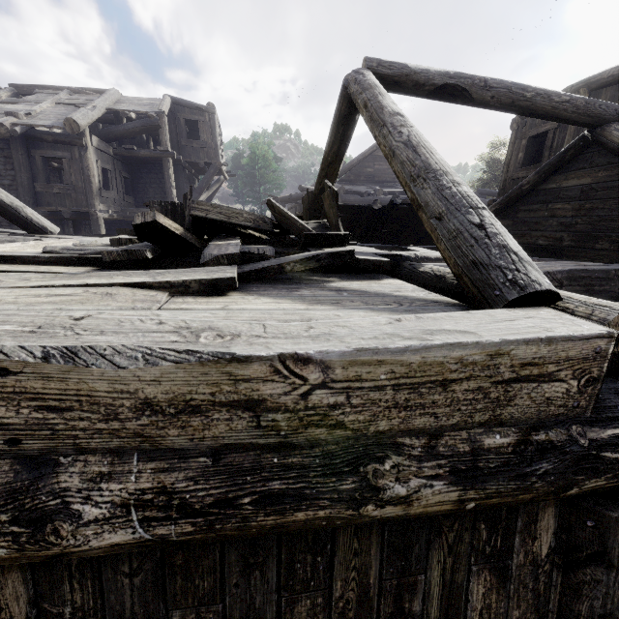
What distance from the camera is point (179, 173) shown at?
1711cm

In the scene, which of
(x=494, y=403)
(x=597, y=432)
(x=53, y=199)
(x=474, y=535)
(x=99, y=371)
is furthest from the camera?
(x=53, y=199)

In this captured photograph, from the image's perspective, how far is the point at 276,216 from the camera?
4414mm

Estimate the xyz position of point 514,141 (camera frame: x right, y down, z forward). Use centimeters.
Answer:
(704, -578, 1066)

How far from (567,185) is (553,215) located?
60cm

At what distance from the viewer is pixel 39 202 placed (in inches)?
485

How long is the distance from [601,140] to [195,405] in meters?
8.17

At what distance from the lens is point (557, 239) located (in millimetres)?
6488

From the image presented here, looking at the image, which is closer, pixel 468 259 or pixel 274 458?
pixel 274 458

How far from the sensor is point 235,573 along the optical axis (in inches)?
52.4

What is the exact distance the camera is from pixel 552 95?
5.45 meters

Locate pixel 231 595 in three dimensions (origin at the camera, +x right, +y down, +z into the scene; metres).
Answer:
(-0.34, 1.25, 1.35)

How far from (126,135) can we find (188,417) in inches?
697

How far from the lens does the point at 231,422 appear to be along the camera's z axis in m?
1.14

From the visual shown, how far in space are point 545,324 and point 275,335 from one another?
1256mm

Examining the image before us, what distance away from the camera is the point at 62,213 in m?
12.4

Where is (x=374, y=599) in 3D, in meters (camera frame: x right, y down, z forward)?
(0.31, 1.38, 1.48)

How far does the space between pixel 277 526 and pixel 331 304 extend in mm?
1292

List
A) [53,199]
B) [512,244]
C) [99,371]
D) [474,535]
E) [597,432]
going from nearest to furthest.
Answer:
[99,371] < [597,432] < [474,535] < [512,244] < [53,199]

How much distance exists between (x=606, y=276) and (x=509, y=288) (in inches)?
132

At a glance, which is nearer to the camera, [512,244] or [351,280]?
[512,244]

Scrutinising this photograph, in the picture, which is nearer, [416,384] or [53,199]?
[416,384]

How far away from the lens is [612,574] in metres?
1.53
